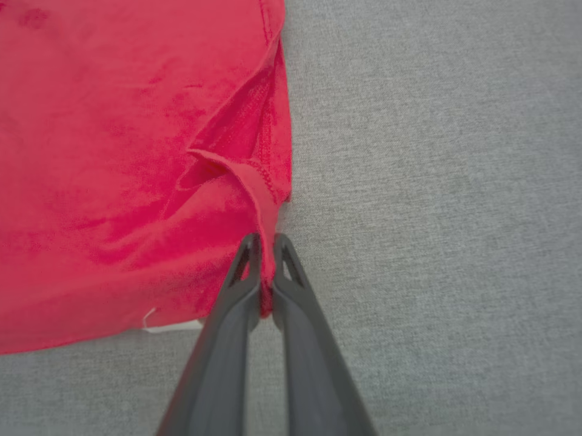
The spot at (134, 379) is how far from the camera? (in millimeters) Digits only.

130

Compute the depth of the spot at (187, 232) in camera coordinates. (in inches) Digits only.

5.2

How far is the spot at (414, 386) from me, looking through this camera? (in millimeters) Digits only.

135

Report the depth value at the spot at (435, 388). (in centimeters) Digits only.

13.5

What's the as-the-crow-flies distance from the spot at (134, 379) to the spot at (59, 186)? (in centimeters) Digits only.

11.1

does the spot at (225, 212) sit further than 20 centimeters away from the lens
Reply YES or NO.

NO

